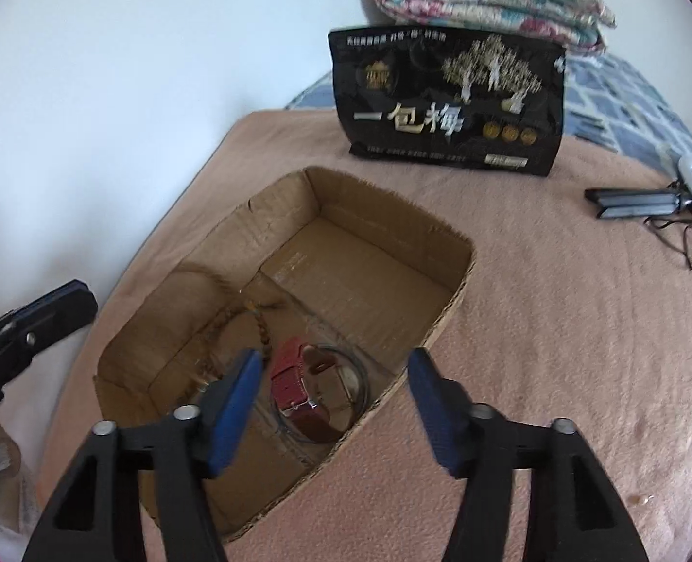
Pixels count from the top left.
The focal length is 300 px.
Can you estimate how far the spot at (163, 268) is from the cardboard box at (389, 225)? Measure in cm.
It's about 26.1 centimetres.

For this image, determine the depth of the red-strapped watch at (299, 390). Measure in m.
Approximately 0.143 metres.

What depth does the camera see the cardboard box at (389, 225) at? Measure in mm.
I'd say 225 millimetres.

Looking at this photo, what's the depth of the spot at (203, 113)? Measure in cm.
37.6 centimetres from the camera.

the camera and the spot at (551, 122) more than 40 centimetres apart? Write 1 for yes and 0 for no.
0

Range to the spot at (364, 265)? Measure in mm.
About 244 millimetres.

